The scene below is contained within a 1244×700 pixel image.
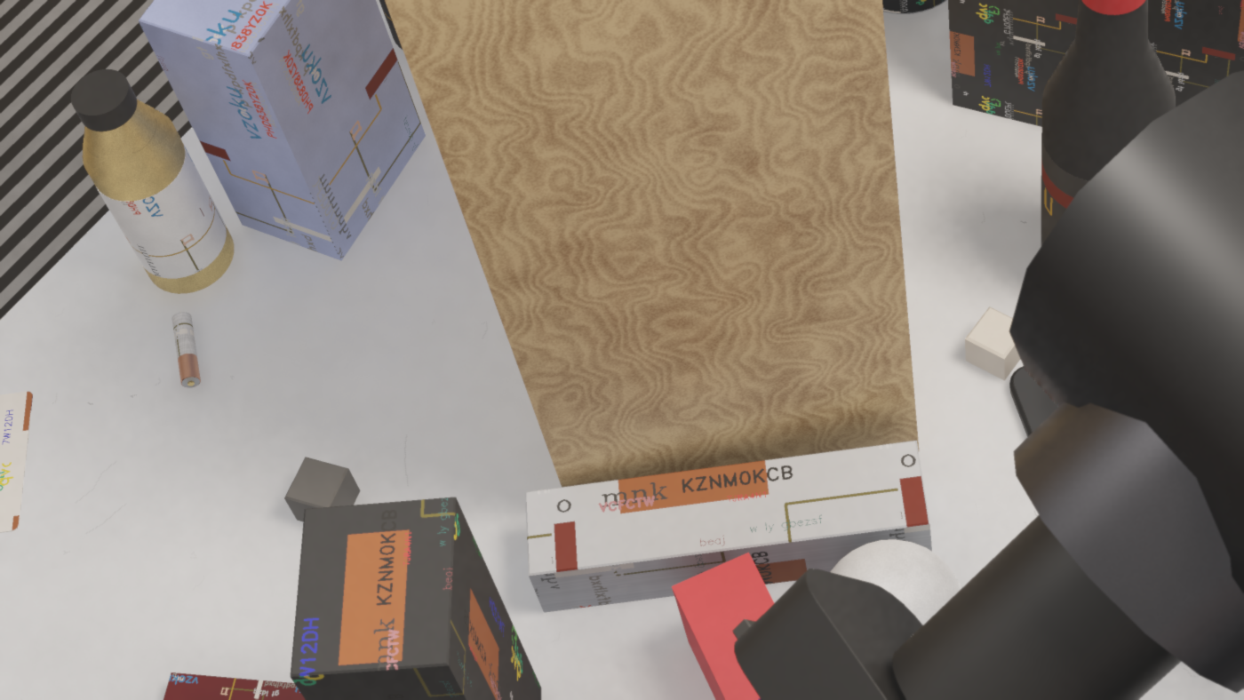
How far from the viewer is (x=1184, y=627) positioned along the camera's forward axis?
1.723ft

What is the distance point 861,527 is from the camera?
1.01m

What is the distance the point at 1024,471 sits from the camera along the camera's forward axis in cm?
55.1

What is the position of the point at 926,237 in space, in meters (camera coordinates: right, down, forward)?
(0.160, -0.059, 1.144)

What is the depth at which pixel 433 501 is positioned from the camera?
88.1 cm

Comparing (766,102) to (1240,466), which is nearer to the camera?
(1240,466)

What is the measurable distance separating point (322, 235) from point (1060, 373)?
68.7 centimetres

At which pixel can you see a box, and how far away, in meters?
[720, 523], 1.024 meters

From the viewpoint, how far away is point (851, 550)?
3.359 ft

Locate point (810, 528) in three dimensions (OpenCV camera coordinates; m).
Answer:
(0.088, 0.083, 1.015)

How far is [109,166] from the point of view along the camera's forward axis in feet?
3.65

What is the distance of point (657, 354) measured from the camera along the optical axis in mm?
973

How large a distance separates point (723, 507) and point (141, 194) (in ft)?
1.14

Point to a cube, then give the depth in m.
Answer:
(992, 345), 1.075 m

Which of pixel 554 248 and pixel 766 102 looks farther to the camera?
pixel 554 248

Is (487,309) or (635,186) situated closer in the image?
(635,186)

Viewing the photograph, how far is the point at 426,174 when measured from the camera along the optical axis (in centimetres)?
121.9

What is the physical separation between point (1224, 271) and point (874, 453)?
20.71 inches

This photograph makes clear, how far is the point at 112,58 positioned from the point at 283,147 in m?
1.32
